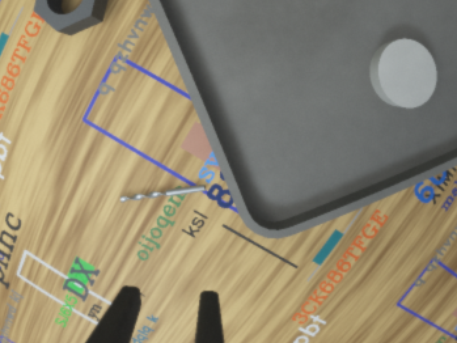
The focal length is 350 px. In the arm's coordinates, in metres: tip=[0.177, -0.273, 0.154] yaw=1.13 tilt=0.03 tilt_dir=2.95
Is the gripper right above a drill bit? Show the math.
Drill bit: pixel (166, 193)
Spot straight below the gripper: (195, 204)
Error right in the picture ≈ -0.017 m
Error up in the picture ≈ 0.008 m
Picture right, in the arm's axes = (cos(yaw), sin(yaw)) = (cos(1.13), sin(1.13)) = (0.427, 0.904)
Picture up, in the arm's axes = (-sin(yaw), cos(yaw)) = (-0.904, 0.427)
Move = error right × picture right + error up × picture up = -0.017 × (0.427, 0.904) + 0.008 × (-0.904, 0.427) = (-0.014, -0.012) m
Goal = tip + move = (0.177, -0.273) + (-0.014, -0.012) = (0.163, -0.285) m
Distance to move = √((-0.014)² + (-0.012)²) = 0.018 m
Lined up (within 0.02 m)? 0.018 < 0.02, so yes
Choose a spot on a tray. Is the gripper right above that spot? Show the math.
Tray: pixel (312, 73)
Spot straight below the gripper: (195, 204)
Error right in the picture ≈ 0.066 m
Error up in the picture ≈ 0.083 m
Picture right, in the arm's axes = (cos(yaw), sin(yaw)) = (cos(1.13), sin(1.13)) = (0.427, 0.904)
Picture up, in the arm's axes = (-sin(yaw), cos(yaw)) = (-0.904, 0.427)
Move = error right × picture right + error up × picture up = 0.066 × (0.427, 0.904) + 0.083 × (-0.904, 0.427) = (-0.047, 0.095) m
Goal = tip + move = (0.177, -0.273) + (-0.047, 0.095) = (0.130, -0.178) m
Distance to move = √((-0.047)² + 0.095²) = 0.106 m
Lined up (within 0.02 m)? 0.106 ≥ 0.02, so no
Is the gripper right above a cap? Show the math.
Cap: pixel (403, 73)
Spot straight below the gripper: (195, 204)
Error right in the picture ≈ 0.119 m
Error up in the picture ≈ 0.088 m
Picture right, in the arm's axes = (cos(yaw), sin(yaw)) = (cos(1.13), sin(1.13)) = (0.427, 0.904)
Picture up, in the arm's axes = (-sin(yaw), cos(yaw)) = (-0.904, 0.427)
Move = error right × picture right + error up × picture up = 0.119 × (0.427, 0.904) + 0.088 × (-0.904, 0.427) = (-0.029, 0.145) m
Goal = tip + move = (0.177, -0.273) + (-0.029, 0.145) = (0.148, -0.128) m
Distance to move = √((-0.029)² + 0.145²) = 0.148 m
Lined up (within 0.02 m)? 0.148 ≥ 0.02, so no
